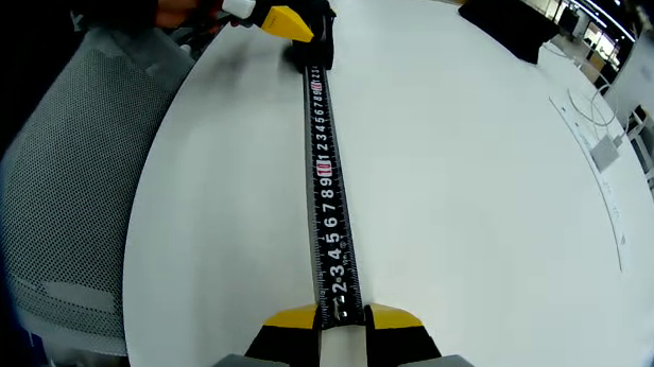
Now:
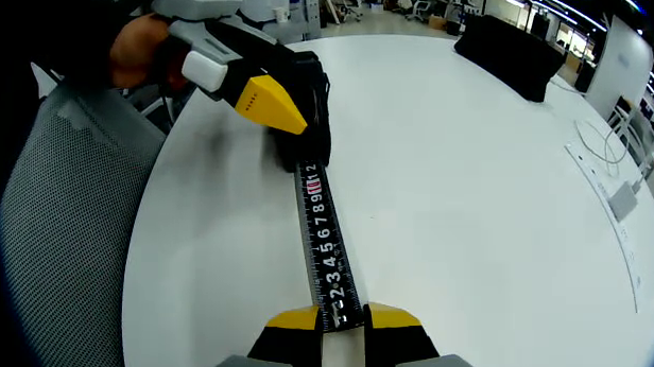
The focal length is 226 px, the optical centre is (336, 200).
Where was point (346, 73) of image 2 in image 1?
[354, 20]
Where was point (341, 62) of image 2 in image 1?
[351, 12]
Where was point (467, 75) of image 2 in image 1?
[465, 33]
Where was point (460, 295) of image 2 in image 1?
[424, 162]
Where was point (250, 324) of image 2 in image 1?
[250, 168]
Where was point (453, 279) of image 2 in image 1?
[419, 149]
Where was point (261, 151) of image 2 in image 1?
[278, 65]
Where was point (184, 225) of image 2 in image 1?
[208, 113]
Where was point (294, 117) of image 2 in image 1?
[304, 31]
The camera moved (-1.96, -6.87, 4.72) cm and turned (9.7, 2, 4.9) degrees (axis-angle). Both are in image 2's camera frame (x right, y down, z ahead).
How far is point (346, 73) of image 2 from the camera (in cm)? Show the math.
In image 1: (354, 20)
Lens distortion: too large to triangulate
Estimated depth ≈ 29.4 cm
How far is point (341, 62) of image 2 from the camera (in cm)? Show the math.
In image 1: (351, 12)
Lens distortion: too large to triangulate
Estimated depth ≈ 32.4 cm
